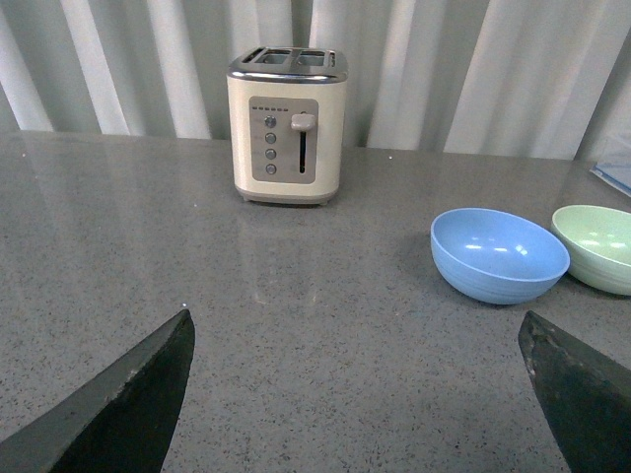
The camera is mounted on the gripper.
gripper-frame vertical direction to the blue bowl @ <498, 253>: down
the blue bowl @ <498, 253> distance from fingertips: 40.8 centimeters
